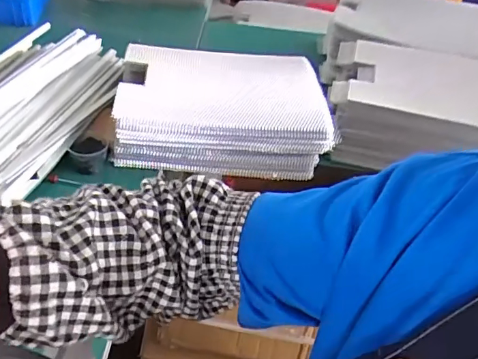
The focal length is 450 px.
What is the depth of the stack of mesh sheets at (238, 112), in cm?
81.5
